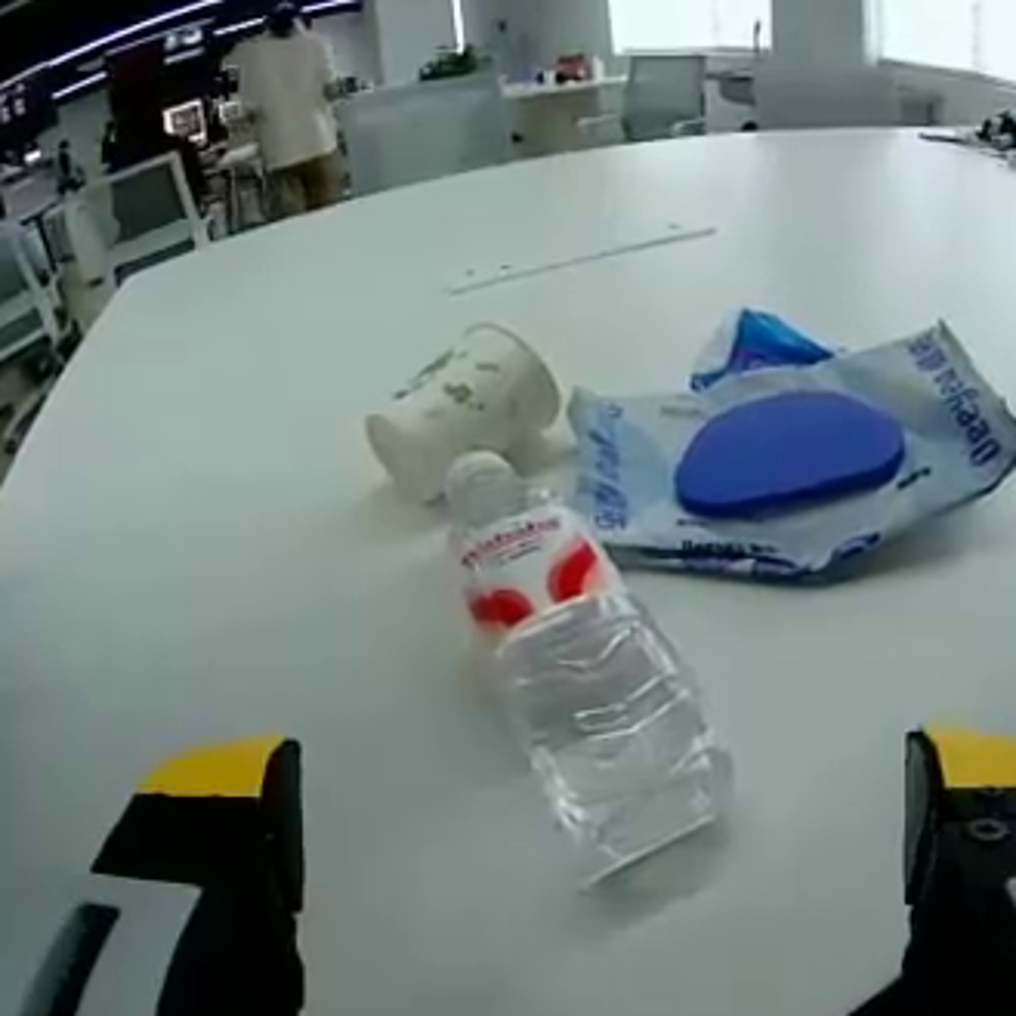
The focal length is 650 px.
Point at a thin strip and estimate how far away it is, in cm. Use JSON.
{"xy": [575, 260], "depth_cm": 61.2}
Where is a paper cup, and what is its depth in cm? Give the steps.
Location: (455, 406)
Edge pixels: (393, 482), (542, 358)
Apparent size = √((542 − 393)² + (482 − 358)²) = 194 px
True size ≈ 9.8 cm
Distance = focal length × true size / apparent size = 650 × 9.8 / 194 = 32.8 cm
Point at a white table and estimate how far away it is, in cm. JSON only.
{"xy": [214, 526], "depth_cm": 32.0}
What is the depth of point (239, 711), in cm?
22.3
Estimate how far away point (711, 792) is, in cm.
17.9
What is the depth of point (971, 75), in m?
2.02
